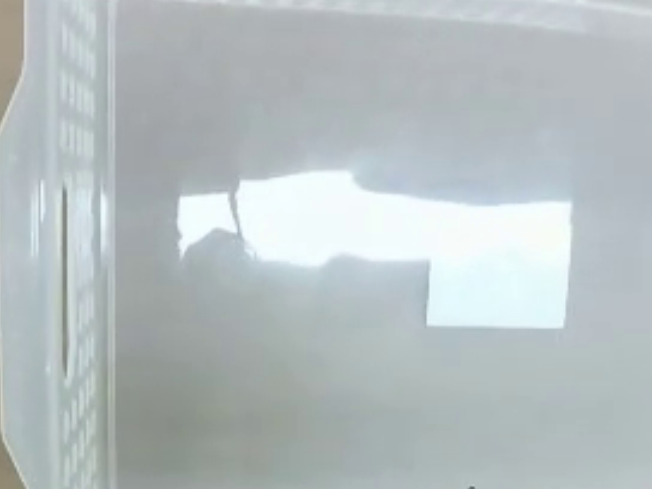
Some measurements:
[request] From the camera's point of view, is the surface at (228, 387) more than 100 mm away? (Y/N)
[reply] Y
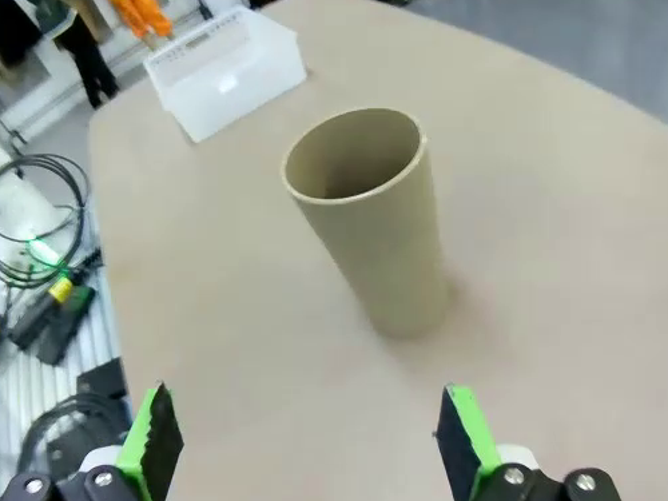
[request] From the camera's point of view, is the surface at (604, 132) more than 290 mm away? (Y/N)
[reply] Y
